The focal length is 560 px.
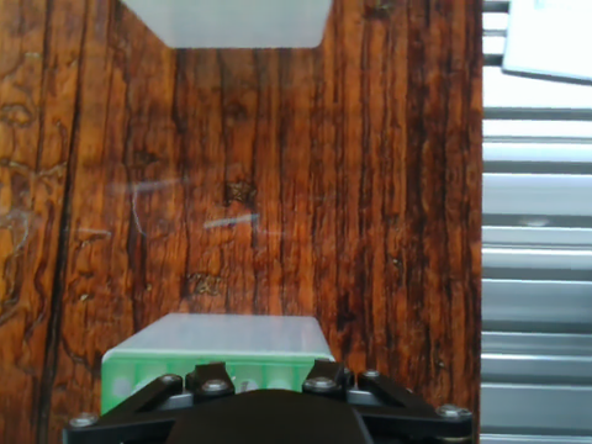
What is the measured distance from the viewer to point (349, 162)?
1.397 feet

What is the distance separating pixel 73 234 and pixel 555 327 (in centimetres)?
37.5

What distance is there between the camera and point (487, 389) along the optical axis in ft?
1.415

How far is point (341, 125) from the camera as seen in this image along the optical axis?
0.425m

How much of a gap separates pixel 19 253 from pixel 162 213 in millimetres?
115

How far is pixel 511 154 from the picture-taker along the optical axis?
1.402 ft

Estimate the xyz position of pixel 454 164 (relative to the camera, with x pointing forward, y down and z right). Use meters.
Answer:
(0.426, -0.043, 0.120)

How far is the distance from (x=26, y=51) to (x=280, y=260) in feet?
0.832

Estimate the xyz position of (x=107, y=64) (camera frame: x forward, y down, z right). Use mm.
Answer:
(424, -121, -144)

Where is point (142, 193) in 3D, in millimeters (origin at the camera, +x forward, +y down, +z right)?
(426, -22, -118)

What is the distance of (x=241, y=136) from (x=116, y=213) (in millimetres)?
113

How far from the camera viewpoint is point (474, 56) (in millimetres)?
424

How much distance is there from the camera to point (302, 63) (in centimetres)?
42.4

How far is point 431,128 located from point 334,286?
14.0 cm

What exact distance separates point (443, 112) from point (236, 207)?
6.81 inches

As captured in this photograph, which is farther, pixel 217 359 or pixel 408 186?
pixel 408 186

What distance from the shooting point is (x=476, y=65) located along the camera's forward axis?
42.4 centimetres

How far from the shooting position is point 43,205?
0.426 m

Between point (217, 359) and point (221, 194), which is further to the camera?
point (221, 194)

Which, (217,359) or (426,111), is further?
(426,111)

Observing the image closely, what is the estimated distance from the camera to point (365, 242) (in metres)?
0.427
